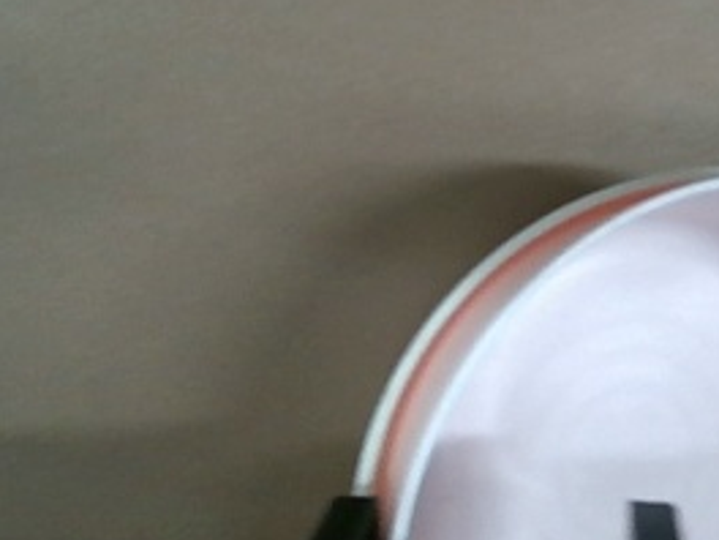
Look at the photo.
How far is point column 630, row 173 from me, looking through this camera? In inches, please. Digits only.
8.0
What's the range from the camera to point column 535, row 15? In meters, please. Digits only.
0.199
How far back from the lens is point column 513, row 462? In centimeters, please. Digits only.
19.4
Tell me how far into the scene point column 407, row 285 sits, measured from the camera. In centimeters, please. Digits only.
20.5
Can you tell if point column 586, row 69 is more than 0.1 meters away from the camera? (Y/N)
Y
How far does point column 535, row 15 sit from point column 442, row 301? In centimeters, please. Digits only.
5.8
